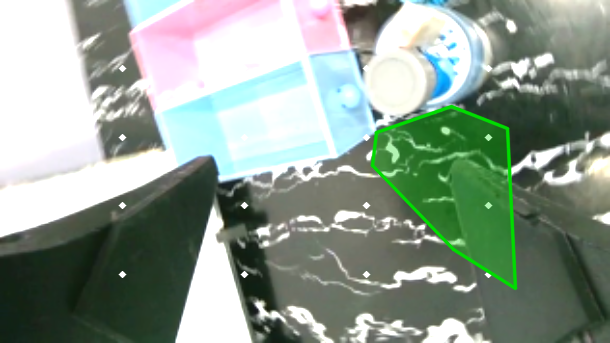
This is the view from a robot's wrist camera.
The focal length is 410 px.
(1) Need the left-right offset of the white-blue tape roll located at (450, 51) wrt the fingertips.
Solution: Roughly 67mm right.
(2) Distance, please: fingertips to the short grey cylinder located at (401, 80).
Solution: The short grey cylinder located at (401, 80) is 66mm away.
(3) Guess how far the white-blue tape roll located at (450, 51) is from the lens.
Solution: 246mm, roughly.
